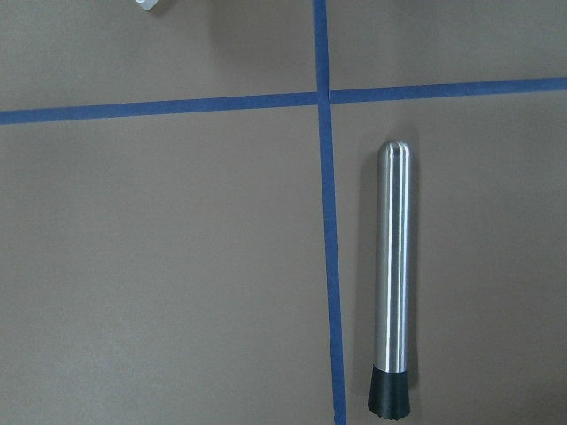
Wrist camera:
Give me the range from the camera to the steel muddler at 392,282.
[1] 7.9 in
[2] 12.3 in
[2] 12.3 in

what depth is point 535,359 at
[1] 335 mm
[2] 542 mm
[1] 335 mm

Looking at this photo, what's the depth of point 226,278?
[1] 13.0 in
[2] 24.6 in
[1] 13.0 in

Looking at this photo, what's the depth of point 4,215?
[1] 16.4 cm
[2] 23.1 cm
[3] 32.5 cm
[3] 32.5 cm

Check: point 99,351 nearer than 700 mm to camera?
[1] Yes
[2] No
[1] Yes

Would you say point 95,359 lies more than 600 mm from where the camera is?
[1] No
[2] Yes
[1] No

